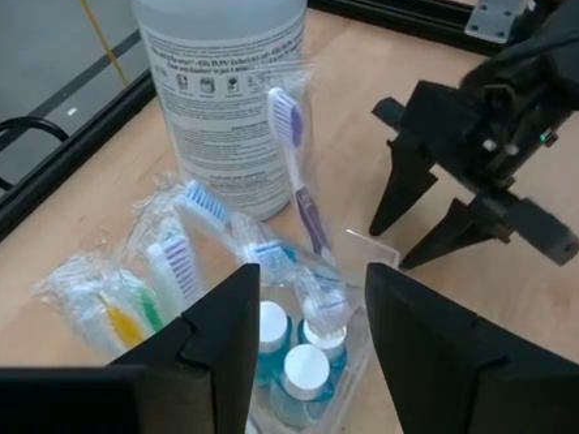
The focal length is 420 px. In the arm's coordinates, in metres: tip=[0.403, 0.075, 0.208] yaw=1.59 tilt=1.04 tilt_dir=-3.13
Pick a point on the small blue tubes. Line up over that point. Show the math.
Small blue tubes: at (304, 377)
Spot straight below the gripper: below the picture
Error right in the picture ~ 0.007 m
Error up in the picture ~ 0.009 m
Picture right, in the arm's axes = (cos(yaw), sin(yaw)) = (cos(1.59), sin(1.59)) = (-0.019, 1.000)
Picture up, in the arm's axes = (-sin(yaw), cos(yaw)) = (-1.000, -0.019)
Move = error right * picture right + error up * picture up = 0.007 * (-0.019, 1.000) + 0.009 * (-1.000, -0.019) = (-0.009, 0.007) m
New position = tip + move = (0.403, 0.075) + (-0.009, 0.007) = (0.394, 0.082) m
Length of the move = sqrt((-0.009)**2 + 0.007**2) = 0.011 m
Lined up to begin with (within 0.02 m)? 0.011 < 0.02, so yes
